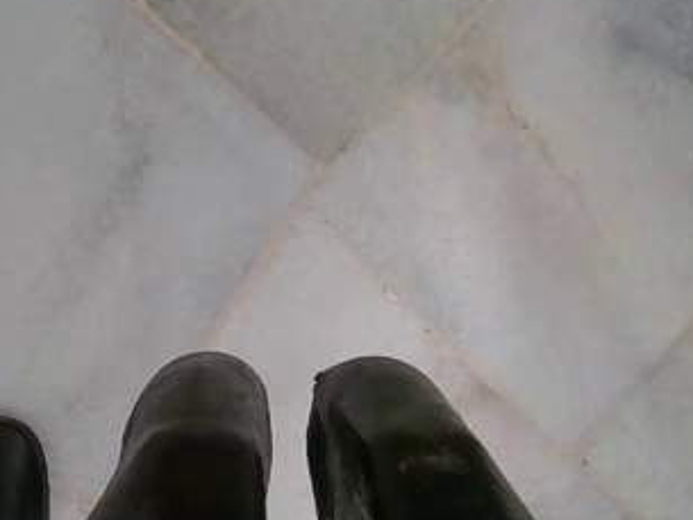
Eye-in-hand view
the depth at the surface at column 314, row 110?
approximately 66.8 centimeters
What depth would a depth sensor at the camera report for the surface at column 605, row 405?
approximately 72.0 centimeters
Need the camera-distance difference: the surface at column 460, row 291 minus the surface at column 426, row 407.
approximately 60.9 centimeters
How far are the surface at column 605, row 405 and the surface at column 314, row 166 from each other?
approximately 28.5 centimeters
The surface at column 314, row 110 is how far from the surface at column 575, row 321?
approximately 25.1 centimeters
